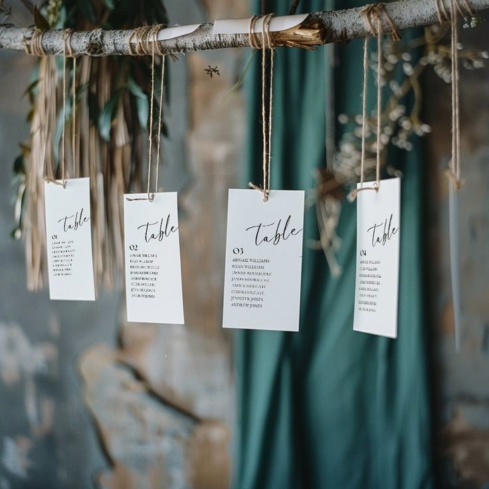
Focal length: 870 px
distance from camera to the white paper card at [377, 259] (centimeters):
88.0
the white paper card at [377, 259] estimated length (centimeters):
15.3
length estimate for the jute cord loop at [375, 31] (centimeters):
18.7
range the jute cord loop at [375, 31] to the white paper card at [377, 259] (centimeters):
22.9
depth to the jute cord loop at [375, 31] (centimeters):
87.6
